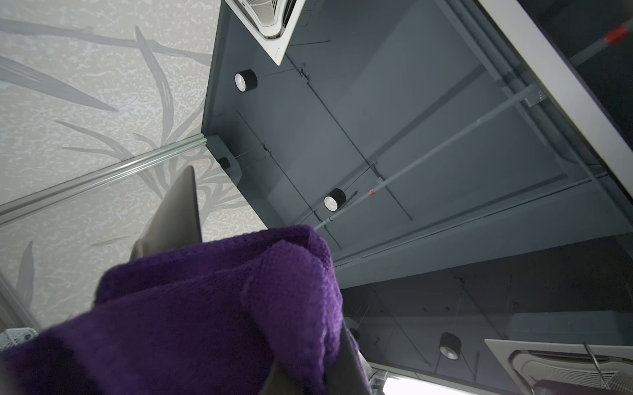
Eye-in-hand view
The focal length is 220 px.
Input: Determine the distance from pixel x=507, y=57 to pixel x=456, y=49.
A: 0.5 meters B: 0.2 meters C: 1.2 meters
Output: A
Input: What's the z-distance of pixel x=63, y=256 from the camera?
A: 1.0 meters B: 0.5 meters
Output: B
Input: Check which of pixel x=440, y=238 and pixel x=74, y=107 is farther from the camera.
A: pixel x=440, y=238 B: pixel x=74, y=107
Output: A
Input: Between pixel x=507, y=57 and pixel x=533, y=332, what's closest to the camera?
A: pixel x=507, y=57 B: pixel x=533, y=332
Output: A
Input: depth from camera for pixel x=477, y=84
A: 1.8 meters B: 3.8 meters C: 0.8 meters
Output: A
